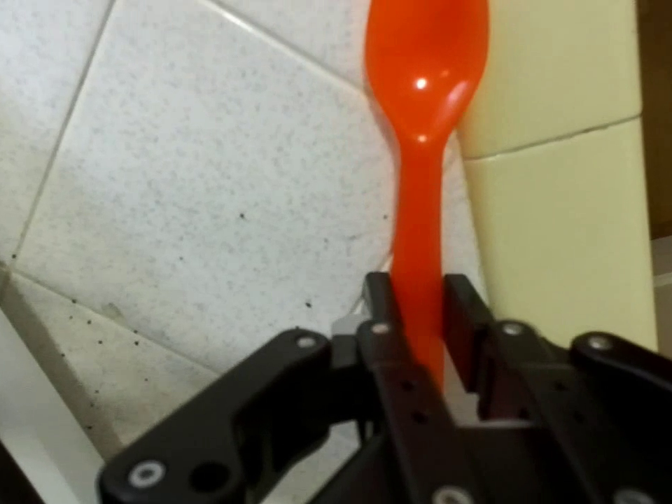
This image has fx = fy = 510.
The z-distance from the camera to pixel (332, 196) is 164 millimeters.
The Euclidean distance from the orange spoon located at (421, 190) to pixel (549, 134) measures 41 millimeters.
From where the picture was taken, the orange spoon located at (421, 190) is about 154 millimeters away.
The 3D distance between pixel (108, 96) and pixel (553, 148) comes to 135 millimeters.
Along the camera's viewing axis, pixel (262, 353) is 116 millimeters out.
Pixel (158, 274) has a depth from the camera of 175 millimeters.
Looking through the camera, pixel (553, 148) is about 155 millimeters away.
